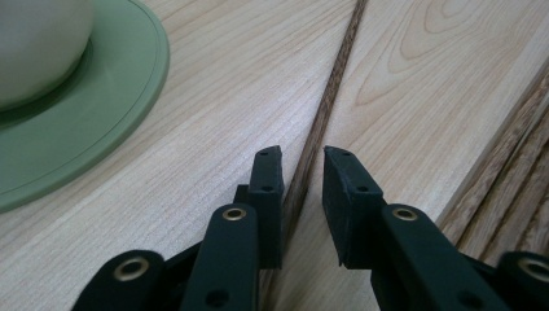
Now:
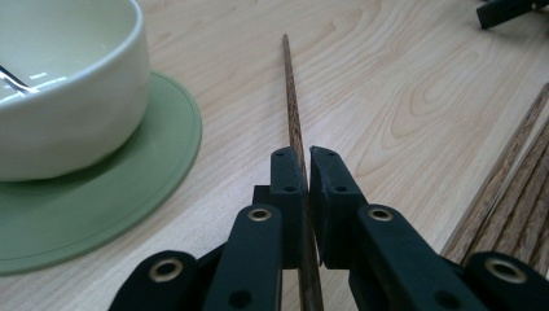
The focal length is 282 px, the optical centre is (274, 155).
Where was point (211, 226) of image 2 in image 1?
[179, 166]
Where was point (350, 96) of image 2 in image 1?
[351, 12]
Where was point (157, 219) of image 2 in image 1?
[114, 161]
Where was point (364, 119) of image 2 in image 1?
[368, 39]
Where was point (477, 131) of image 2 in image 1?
[507, 48]
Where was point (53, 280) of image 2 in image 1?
out of view
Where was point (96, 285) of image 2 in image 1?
[41, 238]
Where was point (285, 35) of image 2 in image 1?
out of view
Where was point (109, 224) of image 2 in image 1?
[55, 168]
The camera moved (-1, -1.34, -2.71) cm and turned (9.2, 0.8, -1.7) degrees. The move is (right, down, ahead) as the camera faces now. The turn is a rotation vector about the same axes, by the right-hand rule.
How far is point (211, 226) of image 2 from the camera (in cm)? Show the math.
Match in image 1: (179, 166)
Lens distortion: small
Corrected for the turn = (179, 166) rotated by (-9.2, -0.8, 1.7) degrees = (172, 209)
Disparity in x = 172 − 211 = -39 px
Pixels from centre = 172 − 274 = -102 px
Depth = (focal length × move right − pixels from centre × move ahead) ÷ disparity = (282 × (-1) − (-102) × (-2.71)) ÷ (-39) = (-282 − 276.42) ÷ (-39) = -558.42 ÷ (-39) = 14.3 cm
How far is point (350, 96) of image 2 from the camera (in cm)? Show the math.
Match in image 1: (351, 12)
Lens distortion: small
Corrected for the turn = (351, 12) rotated by (-9.2, -0.8, 1.7) degrees = (345, 68)
Disparity in y = 68 − 96 = -28 px
Pixels from centre = 68 − 155 = -87 px
Depth = (focal length × move down − pixels from centre × move ahead) ÷ disparity = (282 × (-1.34) − (-87) × (-2.71)) ÷ (-28) = (-377.88 − 235.77) ÷ (-28) = -613.65 ÷ (-28) = 21.9 cm
